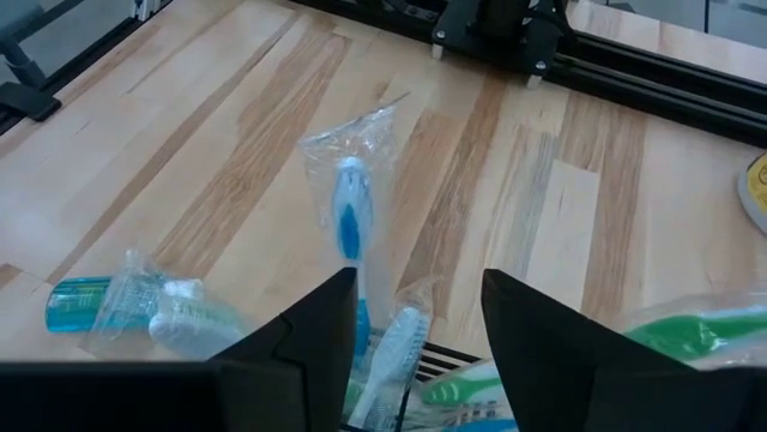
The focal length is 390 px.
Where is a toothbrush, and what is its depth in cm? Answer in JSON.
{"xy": [398, 352], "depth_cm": 15.2}
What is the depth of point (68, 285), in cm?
25.3
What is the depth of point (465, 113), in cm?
38.4
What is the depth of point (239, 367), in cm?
4.1
